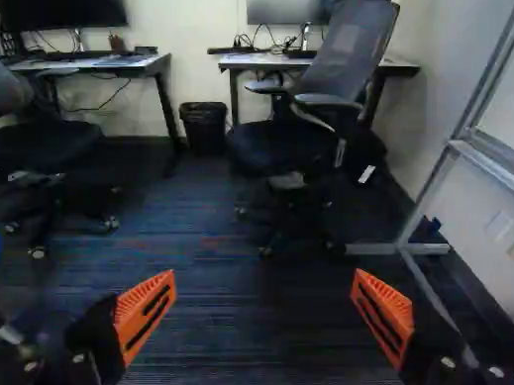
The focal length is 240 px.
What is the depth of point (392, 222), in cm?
150.1
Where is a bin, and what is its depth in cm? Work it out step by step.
Pixel: (202, 126)
Edge pixels: (203, 102), (203, 154)
Size in the image = 154 − 102 = 52 px
Real size ≈ 42.5 cm
Distance = focal length × real size ÷ size in the image = 240 × 42.5 ÷ 52 = 196.2 cm
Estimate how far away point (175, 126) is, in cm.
210.9
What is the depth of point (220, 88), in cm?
197.2
